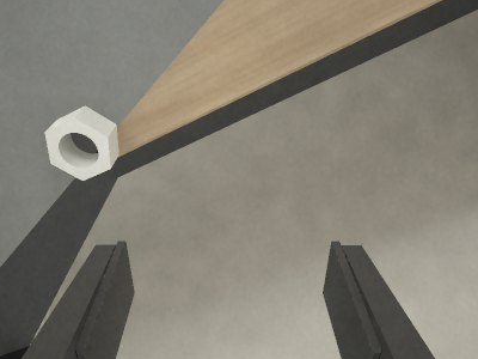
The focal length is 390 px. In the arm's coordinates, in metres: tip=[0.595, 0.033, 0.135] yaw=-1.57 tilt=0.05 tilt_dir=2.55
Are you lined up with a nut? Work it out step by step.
Nut: pixel (73, 155)
Where the gripper would land: (236, 84)
Offset right in the picture ~ -0.089 m
Offset up in the picture ~ -0.038 m
Picture right, in the arm's axes = (cos(yaw), sin(yaw)) = (cos(-1.57), sin(-1.57)) = (0.001, -1.000)
Picture up, in the arm's axes = (-sin(yaw), cos(yaw)) = (1.000, 0.001)
Move = offset right * picture right + offset up * picture up = -0.089 * (0.001, -1.000) + (-0.038) * (1.000, 0.001) = (-0.038, 0.089) m
New position = tip + move = (0.595, 0.033) + (-0.038, 0.089) = (0.557, 0.122) m
Distance to move = sqrt((-0.038)**2 + 0.089**2) = 0.097 m
Lined up (within 0.02 m)? 0.097 >= 0.02, so no
